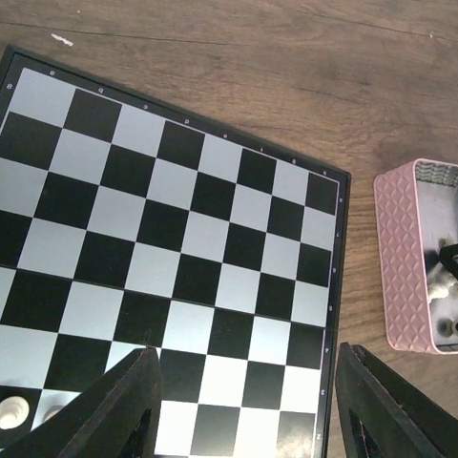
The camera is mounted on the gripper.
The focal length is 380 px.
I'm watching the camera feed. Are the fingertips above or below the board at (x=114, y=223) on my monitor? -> below
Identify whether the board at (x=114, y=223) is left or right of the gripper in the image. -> left
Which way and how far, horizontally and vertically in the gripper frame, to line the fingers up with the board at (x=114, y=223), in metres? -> 0.088 left, then 0.027 down
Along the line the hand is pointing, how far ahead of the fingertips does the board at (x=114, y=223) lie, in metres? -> 0.155
